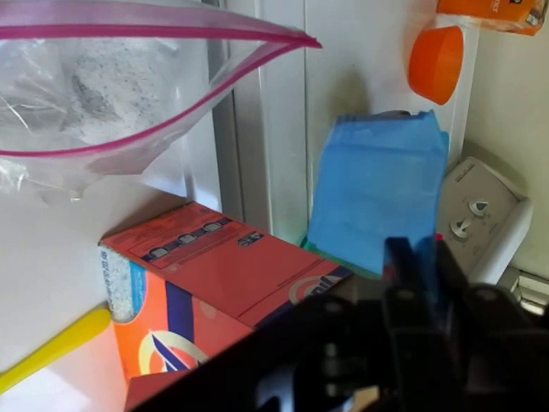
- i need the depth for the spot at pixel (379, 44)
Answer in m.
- I'd estimate 0.685 m.
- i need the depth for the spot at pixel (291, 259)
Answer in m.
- I'd estimate 0.398 m.
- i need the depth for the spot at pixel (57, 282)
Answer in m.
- I'd estimate 0.408 m.
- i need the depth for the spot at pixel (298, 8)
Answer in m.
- I'd estimate 0.538 m.
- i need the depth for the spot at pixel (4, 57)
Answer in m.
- I'd estimate 0.310 m.
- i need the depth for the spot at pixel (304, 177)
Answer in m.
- I'd estimate 0.635 m.
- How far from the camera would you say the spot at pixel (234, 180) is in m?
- Maybe 0.596 m.
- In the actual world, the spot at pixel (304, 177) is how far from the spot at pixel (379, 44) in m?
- Around 0.215 m.
